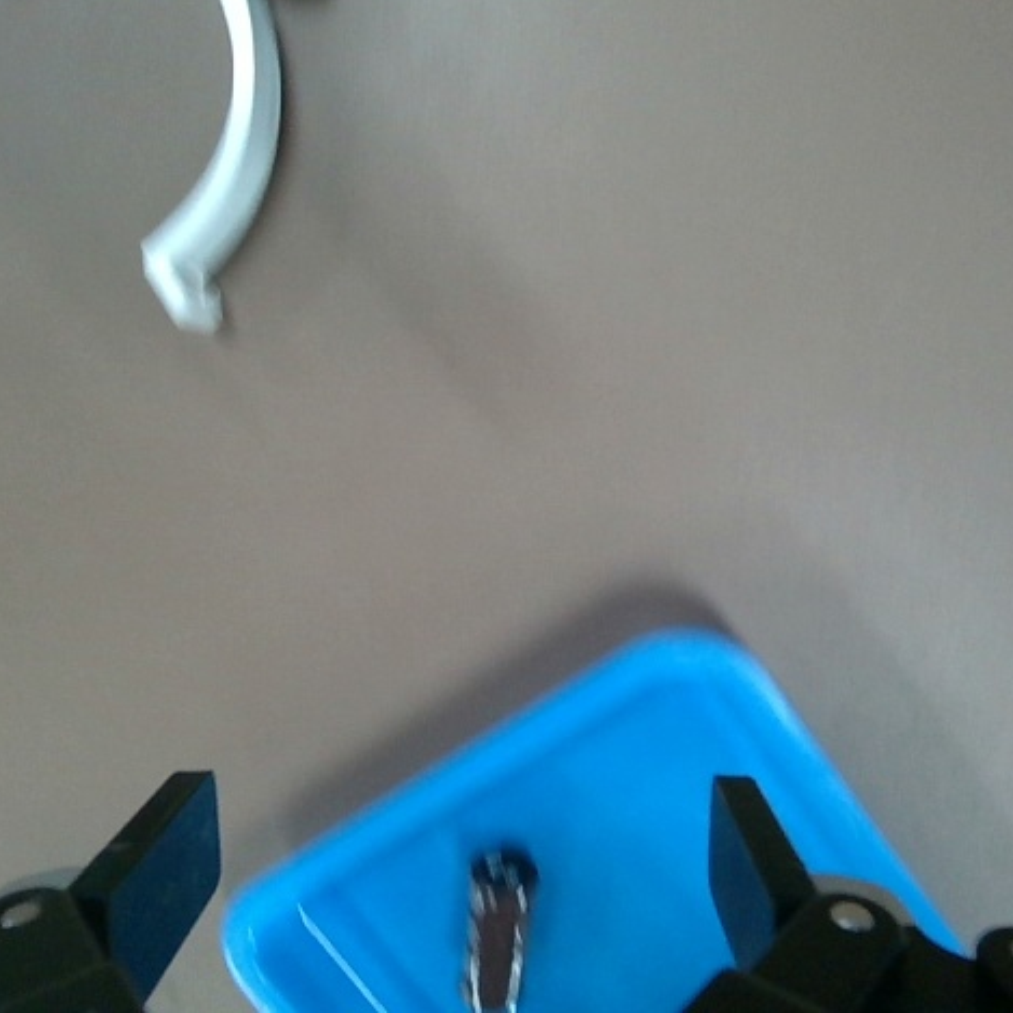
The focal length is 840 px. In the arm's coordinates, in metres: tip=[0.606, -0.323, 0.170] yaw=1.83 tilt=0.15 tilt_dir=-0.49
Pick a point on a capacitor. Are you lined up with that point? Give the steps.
Capacitor: pixel (504, 951)
Spot straight below the gripper: (535, 573)
Error right in the image ≈ -0.014 m
Error up in the image ≈ -0.158 m
Image right, in the arm's axes = (cos(yaw), sin(yaw)) = (cos(1.83), sin(1.83)) = (-0.256, 0.967)
Image up, in the arm's axes = (-sin(yaw), cos(yaw)) = (-0.967, -0.256)
Move = error right × image right + error up × image up = -0.014 × (-0.256, 0.967) + (-0.158) × (-0.967, -0.256) = (0.156, 0.027) m
New position = tip + move = (0.606, -0.323) + (0.156, 0.027) = (0.762, -0.296) m
Distance to move = √(0.156² + 0.027²) = 0.158 m
Lined up (within 0.02 m)? 0.158 ≥ 0.02, so no
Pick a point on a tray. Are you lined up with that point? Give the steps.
Tray: pixel (683, 733)
Spot straight below the gripper: (535, 573)
Error right in the image ≈ 0.061 m
Error up in the image ≈ -0.068 m
Image right, in the arm's axes = (cos(yaw), sin(yaw)) = (cos(1.83), sin(1.83)) = (-0.256, 0.967)
Image up, in the arm's axes = (-sin(yaw), cos(yaw)) = (-0.967, -0.256)
Move = error right × image right + error up × image up = 0.061 × (-0.256, 0.967) + (-0.068) × (-0.967, -0.256) = (0.050, 0.076) m
New position = tip + move = (0.606, -0.323) + (0.050, 0.076) = (0.656, -0.247) m
Distance to move = √(0.050² + 0.076²) = 0.091 m
Lined up (within 0.02 m)? 0.091 ≥ 0.02, so no
